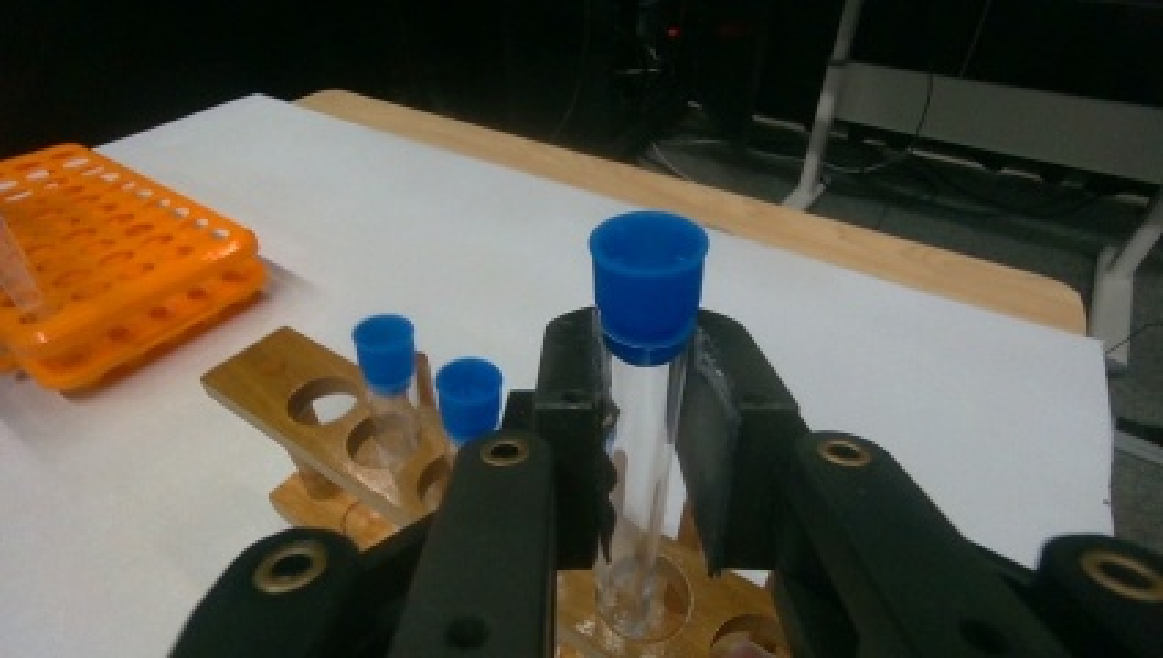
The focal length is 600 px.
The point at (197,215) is 4.8 centimetres above the work surface.
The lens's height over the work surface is 22.8 centimetres.
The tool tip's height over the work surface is 15.1 centimetres.
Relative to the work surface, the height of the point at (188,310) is 2.0 centimetres.
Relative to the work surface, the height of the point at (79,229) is 4.6 centimetres.
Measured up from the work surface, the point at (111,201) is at 4.6 centimetres.
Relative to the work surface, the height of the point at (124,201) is 4.6 centimetres.
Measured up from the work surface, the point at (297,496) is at 1.6 centimetres.
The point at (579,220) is 0.0 centimetres above the work surface.
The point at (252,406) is 8.5 centimetres above the work surface.
